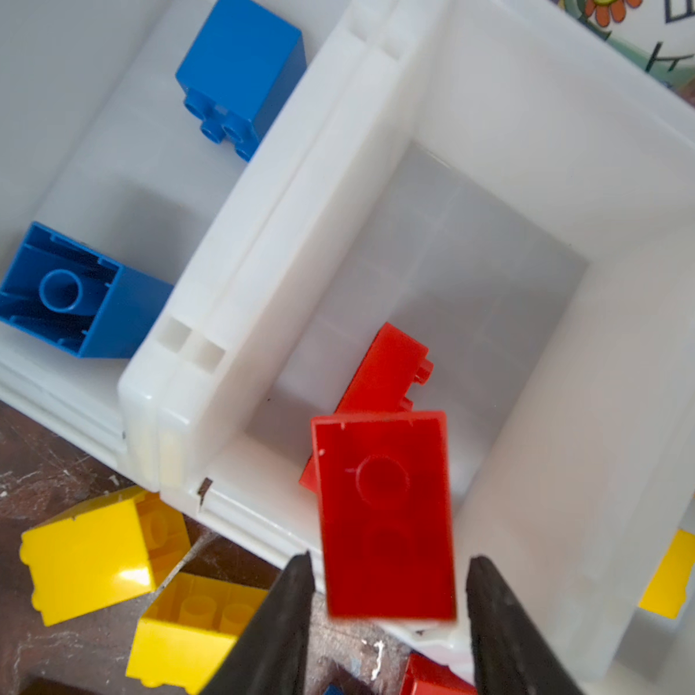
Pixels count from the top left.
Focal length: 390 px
**Question:** In the horizontal range covered by the printed cup near (643, 29) and the red brick near (385, 511), is the printed cup near (643, 29) at the left or right end?
**Answer:** right

**Question:** Suppose the arm on whichever side of the frame is closer handles the printed cup near (643, 29). Is that the left-side arm?
**Answer:** no

